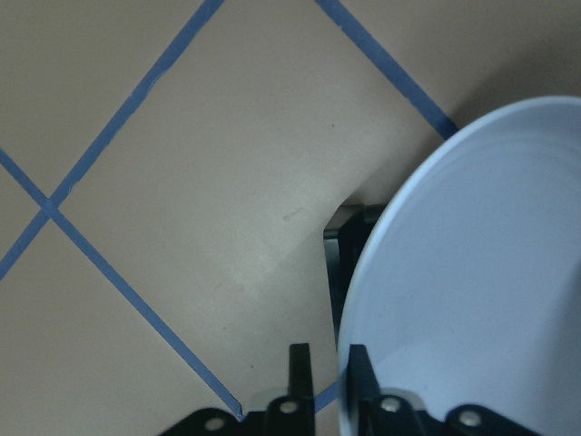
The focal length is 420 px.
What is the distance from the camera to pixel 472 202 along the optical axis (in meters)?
0.194

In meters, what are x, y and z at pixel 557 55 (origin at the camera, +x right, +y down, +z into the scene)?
(0.141, -0.087, 0.223)

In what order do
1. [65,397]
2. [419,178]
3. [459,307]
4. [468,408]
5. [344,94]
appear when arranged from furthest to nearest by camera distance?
[65,397] → [344,94] → [459,307] → [419,178] → [468,408]

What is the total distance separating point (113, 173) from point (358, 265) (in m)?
0.199

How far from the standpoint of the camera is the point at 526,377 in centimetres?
22.0

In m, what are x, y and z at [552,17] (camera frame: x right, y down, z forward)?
(0.136, -0.106, 0.220)

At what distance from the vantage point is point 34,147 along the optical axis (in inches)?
11.83

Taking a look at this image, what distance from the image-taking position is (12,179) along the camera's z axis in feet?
1.016

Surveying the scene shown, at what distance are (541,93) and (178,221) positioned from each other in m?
0.232

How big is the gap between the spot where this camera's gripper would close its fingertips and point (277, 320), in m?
0.130

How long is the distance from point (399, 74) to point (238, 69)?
0.319 ft

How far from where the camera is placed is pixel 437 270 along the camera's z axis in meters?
0.200

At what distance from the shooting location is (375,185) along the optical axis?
0.840ft

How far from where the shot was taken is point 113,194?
0.295m

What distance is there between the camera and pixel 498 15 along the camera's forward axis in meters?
0.225

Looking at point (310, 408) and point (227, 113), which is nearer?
point (310, 408)

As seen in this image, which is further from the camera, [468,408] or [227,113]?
[227,113]

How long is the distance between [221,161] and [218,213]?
0.035 metres

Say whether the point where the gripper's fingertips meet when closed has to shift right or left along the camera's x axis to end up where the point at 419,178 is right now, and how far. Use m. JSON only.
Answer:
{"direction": "right", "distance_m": 0.040}

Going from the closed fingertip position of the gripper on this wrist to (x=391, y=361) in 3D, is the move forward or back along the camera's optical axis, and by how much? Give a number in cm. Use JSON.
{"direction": "forward", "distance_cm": 3.4}

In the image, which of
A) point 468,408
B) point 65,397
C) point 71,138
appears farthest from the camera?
point 65,397

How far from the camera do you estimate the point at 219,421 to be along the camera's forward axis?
4.15 inches

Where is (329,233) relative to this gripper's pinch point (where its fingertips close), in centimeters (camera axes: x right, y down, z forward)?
(0.4, -5.1, 3.2)

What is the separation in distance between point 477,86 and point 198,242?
198 mm

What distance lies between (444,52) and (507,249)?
0.113m

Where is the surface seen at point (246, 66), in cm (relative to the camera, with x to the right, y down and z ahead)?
(-2.9, -9.4, 25.9)

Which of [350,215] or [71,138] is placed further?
[71,138]
